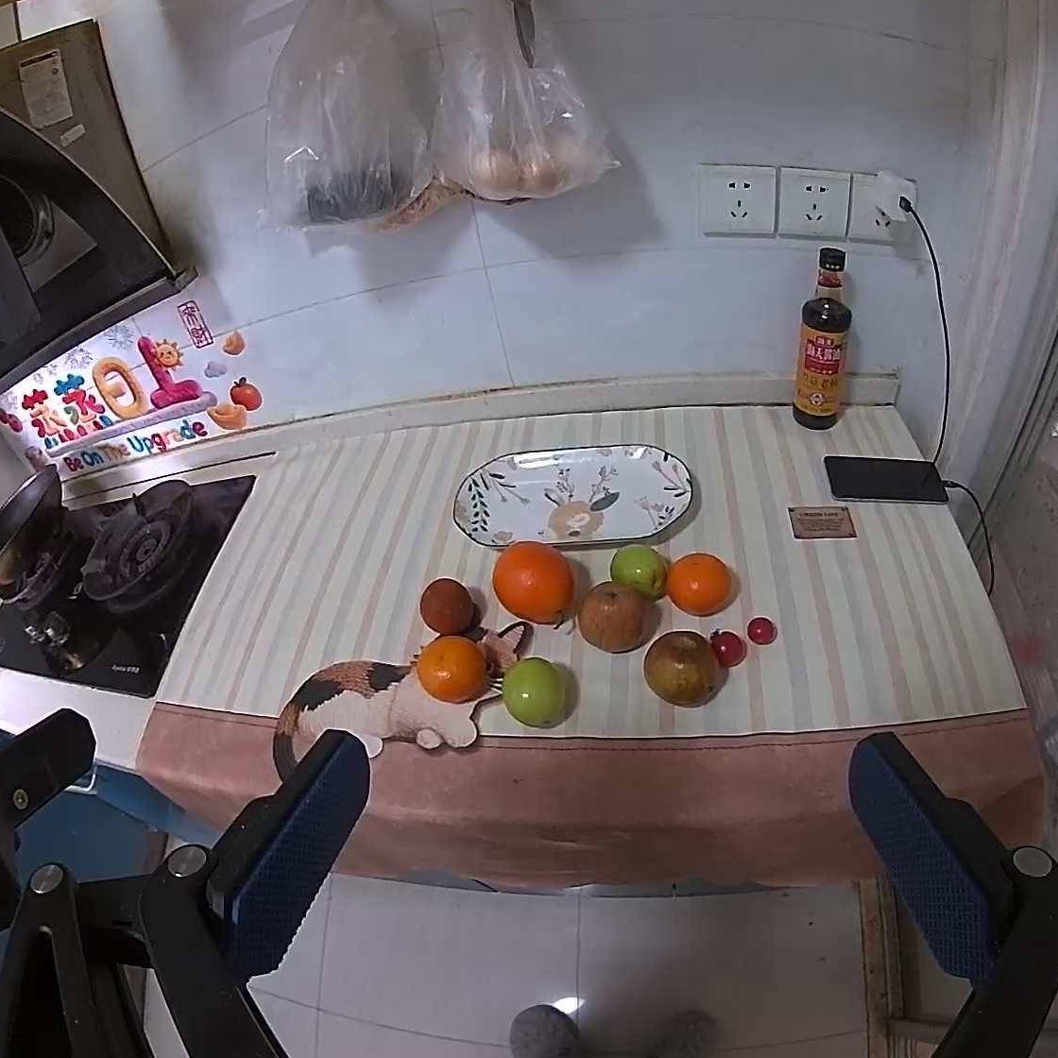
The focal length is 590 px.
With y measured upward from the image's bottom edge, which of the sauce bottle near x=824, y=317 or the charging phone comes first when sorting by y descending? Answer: The sauce bottle
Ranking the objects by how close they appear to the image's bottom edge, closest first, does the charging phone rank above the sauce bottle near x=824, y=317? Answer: Yes
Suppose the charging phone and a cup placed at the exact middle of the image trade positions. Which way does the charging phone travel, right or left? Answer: Left
